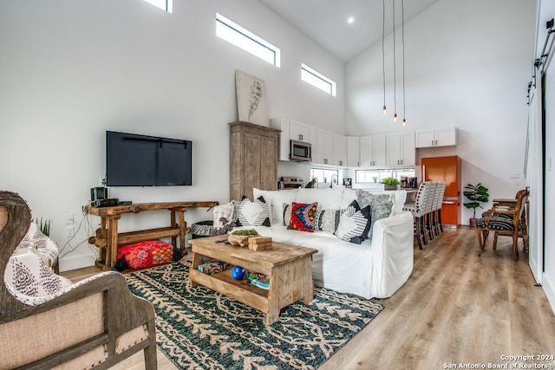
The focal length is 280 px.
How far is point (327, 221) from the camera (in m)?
3.18
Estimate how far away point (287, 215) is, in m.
3.63
